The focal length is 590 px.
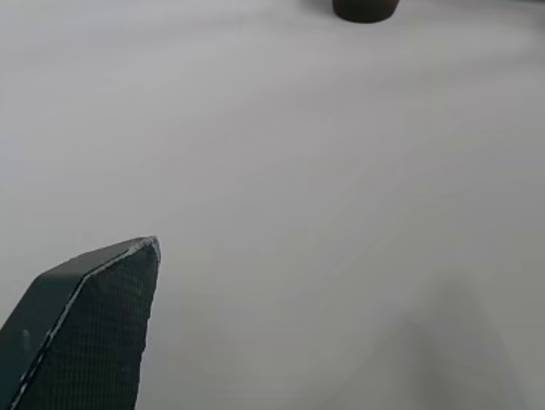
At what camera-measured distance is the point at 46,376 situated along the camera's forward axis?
64 mm

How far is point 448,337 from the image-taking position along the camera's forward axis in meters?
0.119

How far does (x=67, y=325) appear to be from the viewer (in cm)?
7.0

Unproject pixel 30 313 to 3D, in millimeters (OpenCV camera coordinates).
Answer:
(-29, 13, 71)

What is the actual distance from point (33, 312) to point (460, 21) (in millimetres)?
169

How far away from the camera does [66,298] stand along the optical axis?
0.237ft

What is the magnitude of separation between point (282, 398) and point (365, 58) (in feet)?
0.367

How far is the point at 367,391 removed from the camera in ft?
0.375

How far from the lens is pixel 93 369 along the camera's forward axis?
0.246 ft

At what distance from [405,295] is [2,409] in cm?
8.7

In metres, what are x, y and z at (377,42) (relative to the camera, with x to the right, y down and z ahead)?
(0.034, -0.052, 0.188)

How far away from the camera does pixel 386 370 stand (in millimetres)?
116

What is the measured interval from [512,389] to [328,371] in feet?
0.117

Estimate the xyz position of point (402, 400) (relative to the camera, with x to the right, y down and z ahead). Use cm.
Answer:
(2.5, 3.8, 11.2)

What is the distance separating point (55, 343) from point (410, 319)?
0.078 m

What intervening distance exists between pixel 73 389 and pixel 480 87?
0.467 ft

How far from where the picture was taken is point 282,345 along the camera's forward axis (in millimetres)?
121

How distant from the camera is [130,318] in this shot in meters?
0.090
